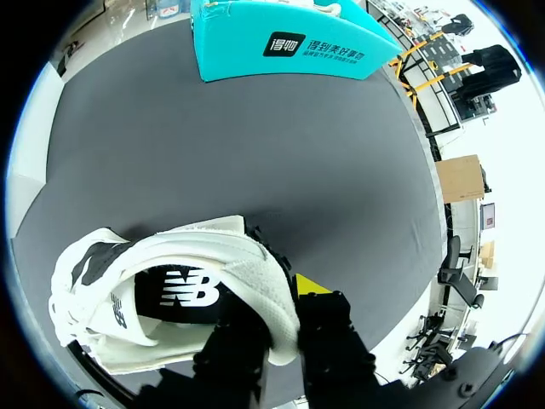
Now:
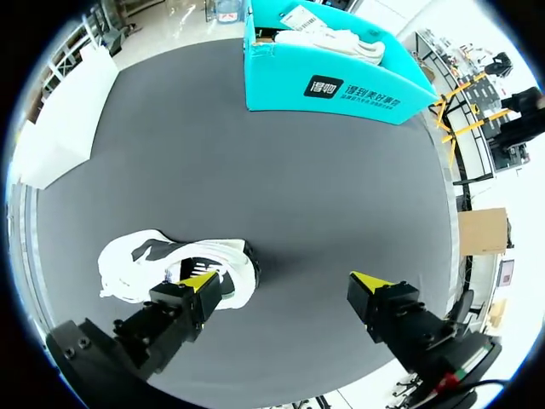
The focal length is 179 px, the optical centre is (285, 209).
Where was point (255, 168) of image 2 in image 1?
[222, 139]
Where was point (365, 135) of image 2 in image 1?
[332, 92]
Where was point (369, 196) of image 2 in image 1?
[349, 150]
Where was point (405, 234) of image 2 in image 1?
[393, 185]
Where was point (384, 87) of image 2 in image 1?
[347, 40]
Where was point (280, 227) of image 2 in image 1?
[264, 199]
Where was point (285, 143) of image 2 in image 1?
[250, 108]
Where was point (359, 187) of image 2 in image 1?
[338, 142]
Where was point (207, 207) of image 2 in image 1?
[176, 195]
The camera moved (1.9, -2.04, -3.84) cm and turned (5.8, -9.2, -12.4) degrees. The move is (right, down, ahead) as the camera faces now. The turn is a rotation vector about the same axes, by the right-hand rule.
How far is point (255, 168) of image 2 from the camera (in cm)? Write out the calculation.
Same point in image 1: (222, 139)
Lens distortion: too large to triangulate
Estimated depth ≈ 28.9 cm
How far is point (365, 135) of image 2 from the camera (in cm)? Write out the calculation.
Same point in image 1: (332, 92)
Lens distortion: too large to triangulate
Estimated depth ≈ 34.6 cm
